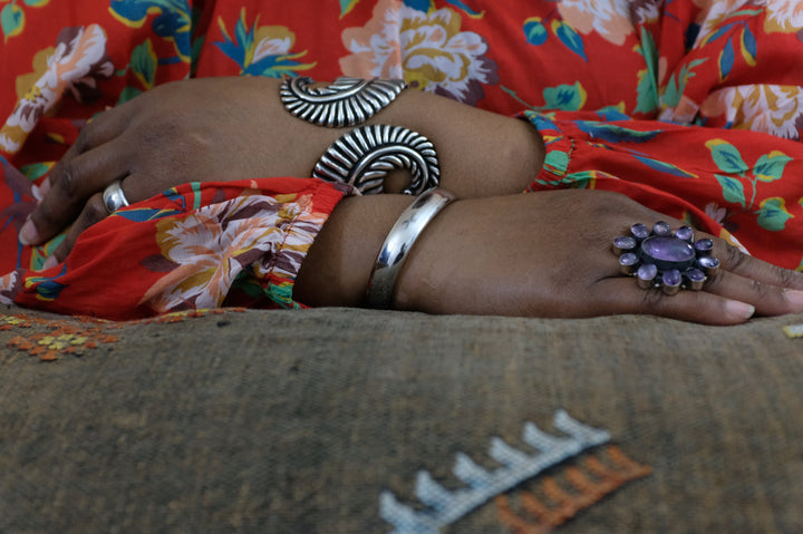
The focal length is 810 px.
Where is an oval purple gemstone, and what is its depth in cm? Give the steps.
Pixel: (668, 249)
Edge pixels: (641, 244), (694, 254)
Span in pixels = √((694 − 641)² + (254 − 244)²) = 54 px
Real span ≈ 2.0 cm
Distance = focal length × real span / span in pixels = 810 × 2.0 / 54 = 30.0 cm
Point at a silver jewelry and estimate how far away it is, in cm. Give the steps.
Pixel: (379, 158)
Edge pixels: (319, 159), (437, 159)
Span in pixels = 437 − 319 = 118 px
Real span ≈ 5.5 cm
Distance = focal length × real span / span in pixels = 810 × 5.5 / 118 = 37.8 cm
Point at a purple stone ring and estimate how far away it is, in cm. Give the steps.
Pixel: (666, 258)
Edge pixels: (613, 246), (717, 268)
Span in pixels = √((717 − 613)² + (268 − 246)²) = 106 px
Real span ≈ 3.9 cm
Distance = focal length × real span / span in pixels = 810 × 3.9 / 106 = 29.8 cm
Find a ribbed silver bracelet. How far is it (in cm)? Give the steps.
Pixel: (403, 244)
Edge pixels: (368, 304), (436, 187)
Span in pixels = √((436 − 368)² + (304 − 187)²) = 135 px
Real span ≈ 5.5 cm
Distance = focal length × real span / span in pixels = 810 × 5.5 / 135 = 33.0 cm
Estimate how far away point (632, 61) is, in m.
0.432
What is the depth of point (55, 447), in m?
0.246
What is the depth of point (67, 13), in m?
0.419
